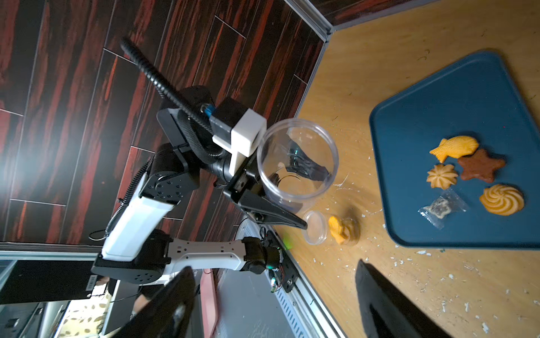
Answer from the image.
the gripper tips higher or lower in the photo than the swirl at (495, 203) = lower
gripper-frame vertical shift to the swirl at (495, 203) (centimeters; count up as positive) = -8
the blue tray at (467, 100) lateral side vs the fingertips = right
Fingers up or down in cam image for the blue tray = up
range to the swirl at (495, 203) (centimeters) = 27
